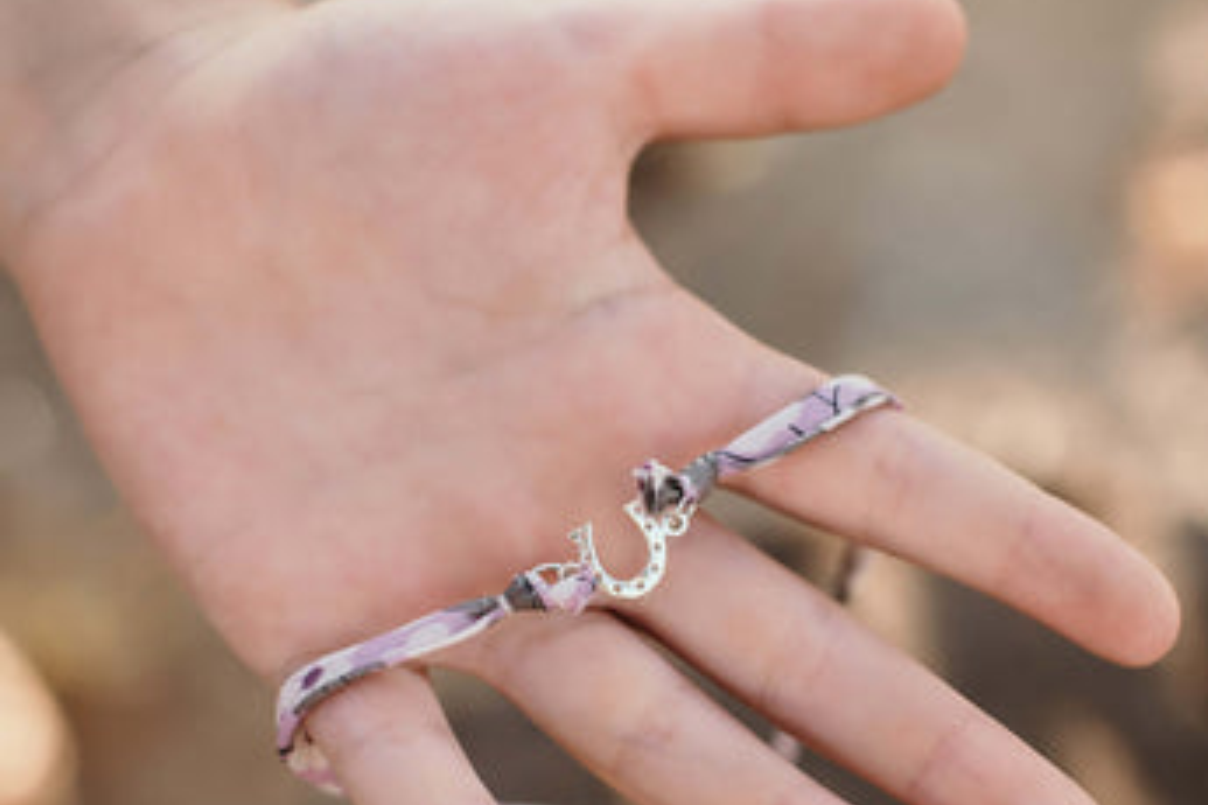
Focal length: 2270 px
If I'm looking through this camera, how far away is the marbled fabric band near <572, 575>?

238 mm

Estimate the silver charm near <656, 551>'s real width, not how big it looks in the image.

12 mm

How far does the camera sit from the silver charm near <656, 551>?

240 mm

